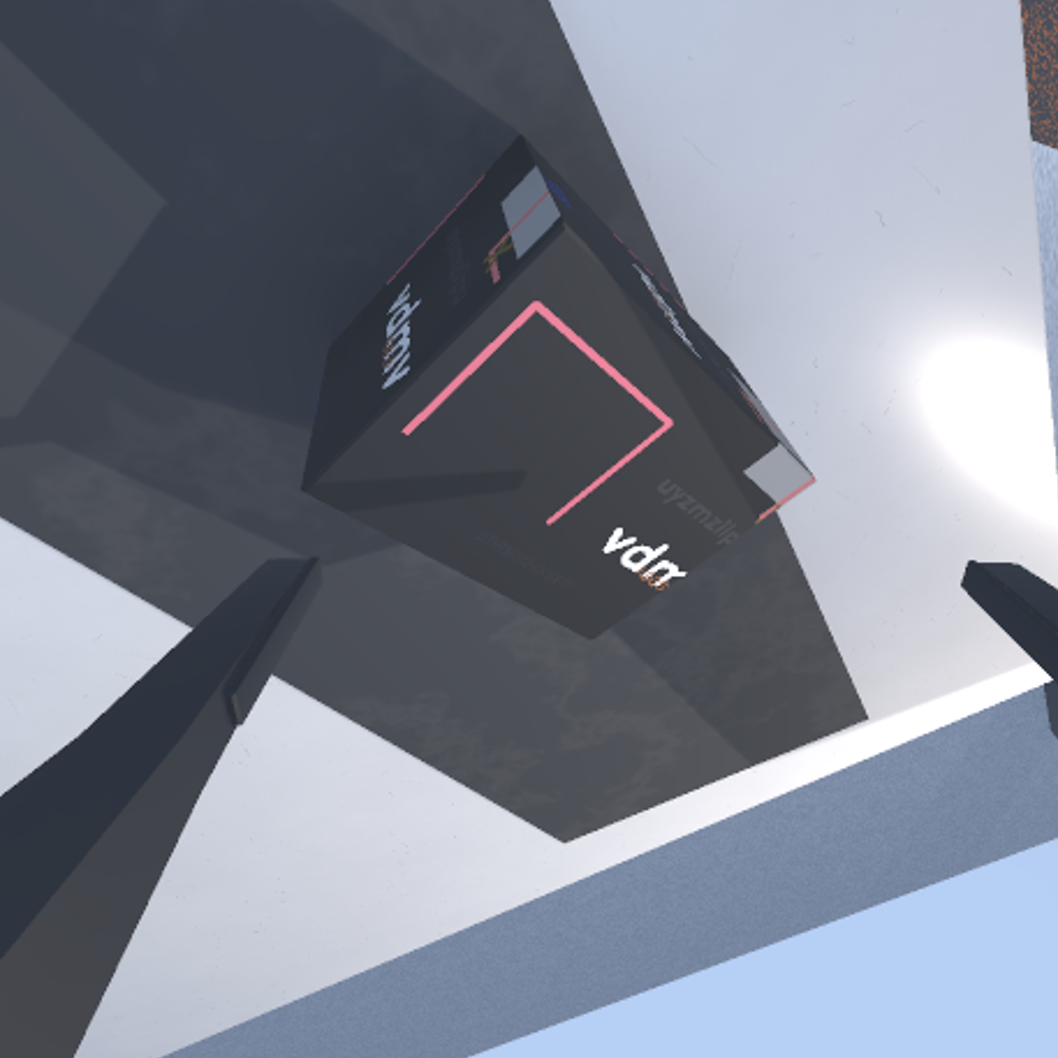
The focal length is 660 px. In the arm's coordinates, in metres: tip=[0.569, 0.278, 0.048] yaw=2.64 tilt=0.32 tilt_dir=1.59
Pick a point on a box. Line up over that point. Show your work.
Box: pixel (542, 410)
Where the gripper would land: (592, 418)
Error right in the image ≈ -0.011 m
Error up in the image ≈ 0.003 m
Image right, in the arm's axes = (cos(yaw), sin(yaw)) = (cos(2.64), sin(2.64)) = (-0.877, 0.481)
Image up, in the arm's axes = (-sin(yaw), cos(yaw)) = (-0.481, -0.877)
Move = error right × image right + error up × image up = -0.011 × (-0.877, 0.481) + 0.003 × (-0.481, -0.877) = (0.008, -0.008) m
Target = tip + move = (0.569, 0.278) + (0.008, -0.008) = (0.577, 0.270) m
Length of the move = √(0.008² + (-0.008)²) = 0.011 m
Lined up to begin with (within 0.02 m)? 0.011 < 0.02, so yes
